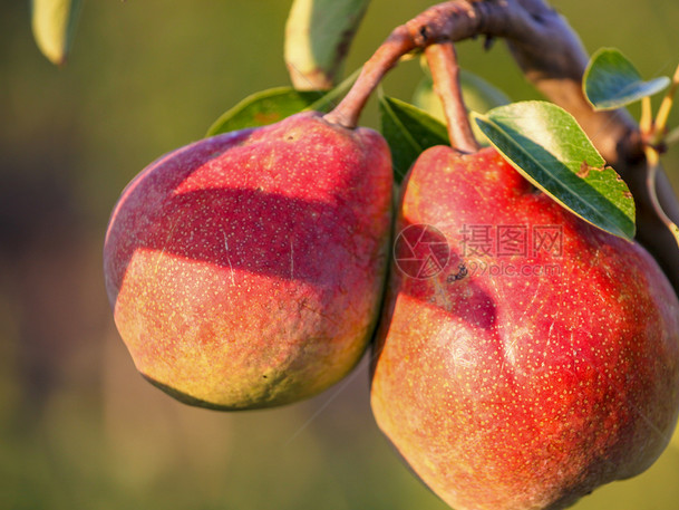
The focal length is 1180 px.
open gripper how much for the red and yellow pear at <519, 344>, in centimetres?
7 cm.
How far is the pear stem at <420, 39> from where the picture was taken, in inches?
11 in.
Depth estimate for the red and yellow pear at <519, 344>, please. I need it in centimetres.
27 cm.
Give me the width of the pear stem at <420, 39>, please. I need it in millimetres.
8 mm.
